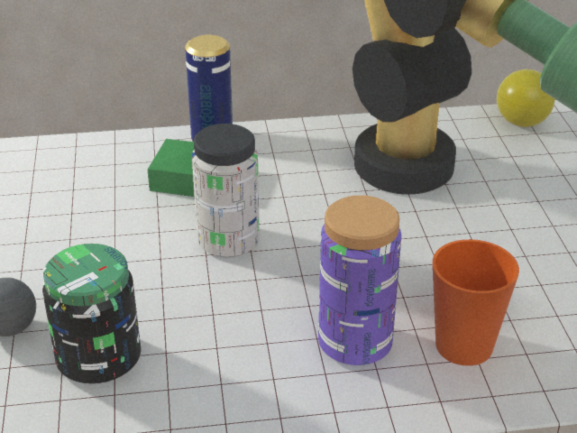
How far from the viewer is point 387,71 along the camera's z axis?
109.3cm

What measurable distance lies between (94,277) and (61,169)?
37.2 centimetres

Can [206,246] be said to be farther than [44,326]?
Yes

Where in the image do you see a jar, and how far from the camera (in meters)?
(91, 313), 0.863 meters

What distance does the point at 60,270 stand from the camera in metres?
0.88

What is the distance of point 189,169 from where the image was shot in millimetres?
1153

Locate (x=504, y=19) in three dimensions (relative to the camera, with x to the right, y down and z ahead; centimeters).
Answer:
(20.0, -18.2, 92.6)

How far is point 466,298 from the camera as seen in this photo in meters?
0.88

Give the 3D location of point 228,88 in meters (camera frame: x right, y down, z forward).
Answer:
(-0.073, -0.154, 1.210)

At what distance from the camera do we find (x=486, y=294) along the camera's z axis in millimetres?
873

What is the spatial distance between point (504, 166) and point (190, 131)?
390 mm

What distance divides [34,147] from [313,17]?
0.54 metres

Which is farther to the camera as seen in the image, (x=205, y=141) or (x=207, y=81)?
(x=207, y=81)

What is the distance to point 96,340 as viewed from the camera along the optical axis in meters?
0.88

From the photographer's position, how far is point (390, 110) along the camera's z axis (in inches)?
43.79

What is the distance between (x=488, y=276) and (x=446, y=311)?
6.6 cm

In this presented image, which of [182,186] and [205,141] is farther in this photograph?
[182,186]

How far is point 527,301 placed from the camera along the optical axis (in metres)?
1.01
